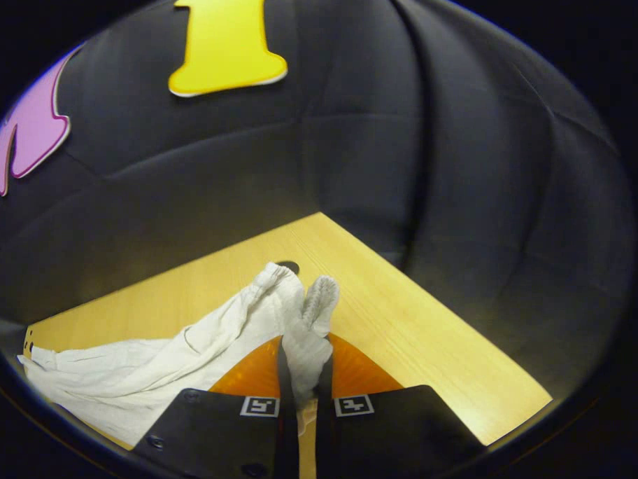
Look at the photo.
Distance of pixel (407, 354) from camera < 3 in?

No

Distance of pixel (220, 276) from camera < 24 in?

Yes

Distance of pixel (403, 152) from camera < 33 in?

Yes

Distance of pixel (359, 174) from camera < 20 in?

Yes

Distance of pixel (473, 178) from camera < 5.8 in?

No

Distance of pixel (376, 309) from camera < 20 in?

Yes

